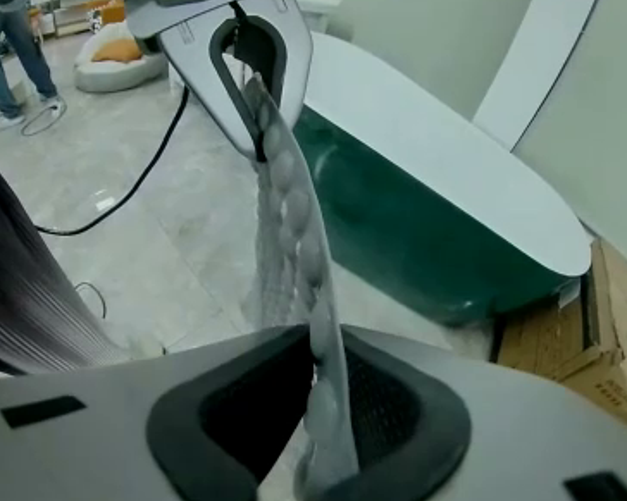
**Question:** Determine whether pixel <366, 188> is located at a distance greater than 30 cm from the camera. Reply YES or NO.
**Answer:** YES.

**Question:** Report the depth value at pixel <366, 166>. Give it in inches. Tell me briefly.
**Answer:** Seen from the camera, pixel <366, 166> lies at a depth of 22.7 in.

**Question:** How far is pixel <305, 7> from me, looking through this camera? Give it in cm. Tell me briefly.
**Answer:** From the viewpoint of this photo, pixel <305, 7> is 79.6 cm away.

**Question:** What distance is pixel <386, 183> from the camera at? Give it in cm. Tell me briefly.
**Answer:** Looking through the camera, pixel <386, 183> is about 58.0 cm away.

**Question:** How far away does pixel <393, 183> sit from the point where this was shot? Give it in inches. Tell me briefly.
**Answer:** The estimated depth of pixel <393, 183> from the camera is 22.3 in.

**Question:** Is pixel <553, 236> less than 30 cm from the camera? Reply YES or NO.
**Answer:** NO.

